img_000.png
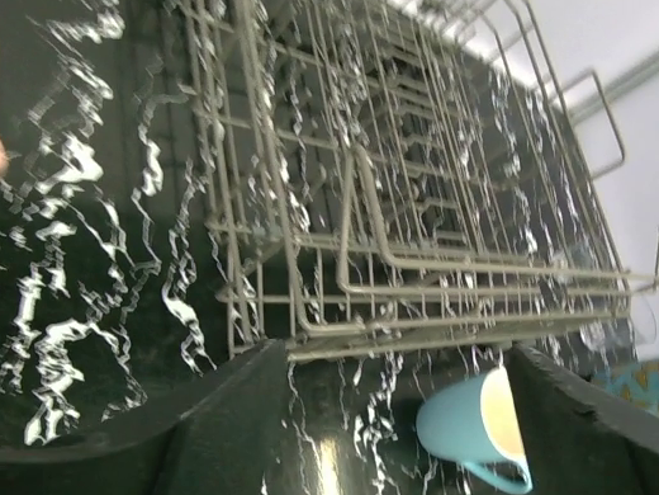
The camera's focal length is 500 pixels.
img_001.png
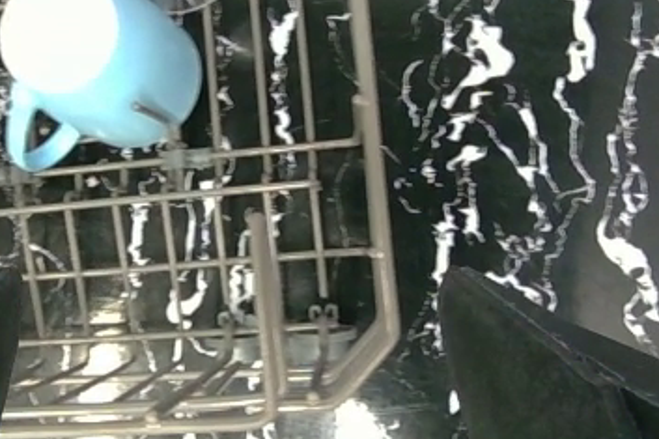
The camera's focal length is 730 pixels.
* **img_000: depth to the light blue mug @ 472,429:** 44.7 cm
